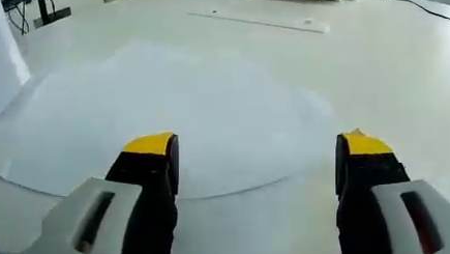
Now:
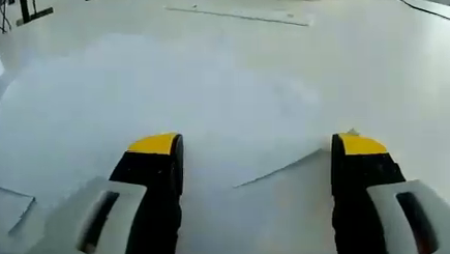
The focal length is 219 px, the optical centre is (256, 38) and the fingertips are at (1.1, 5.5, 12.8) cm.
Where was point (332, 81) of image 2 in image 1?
[346, 87]
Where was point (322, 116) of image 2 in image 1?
[334, 121]
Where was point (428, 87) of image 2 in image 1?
[439, 94]
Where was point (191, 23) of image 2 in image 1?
[207, 29]
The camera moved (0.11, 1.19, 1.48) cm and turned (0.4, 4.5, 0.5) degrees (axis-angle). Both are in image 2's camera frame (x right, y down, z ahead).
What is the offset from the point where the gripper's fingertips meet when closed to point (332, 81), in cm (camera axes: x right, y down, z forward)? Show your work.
Match in image 1: (346, 87)
Lens distortion: small
Corrected for the turn = (346, 87) rotated by (-0.4, -4.5, -0.5) degrees = (327, 86)
Parallax in x = 327 - 332 = -5 px, too small to triangulate
Depth ≈ 18.4 cm
Right of the camera ≈ 6.8 cm
Down from the camera ≈ 3.8 cm
Offset = (right, down, depth) - fingertips = (6.8, 3.8, 18.4) - (1.1, 5.5, 12.8) = (5.7, -1.7, 5.6) cm
Between the fingers? no
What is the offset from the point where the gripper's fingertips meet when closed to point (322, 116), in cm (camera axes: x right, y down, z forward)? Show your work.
Match in image 1: (334, 121)
Lens distortion: too large to triangulate
Depth ≈ 14.1 cm
Right of the camera ≈ 4.6 cm
Down from the camera ≈ 5.5 cm
Offset = (right, down, depth) - fingertips = (4.6, 5.5, 14.1) - (1.1, 5.5, 12.8) = (3.5, 0.0, 1.3) cm
Between the fingers? maybe
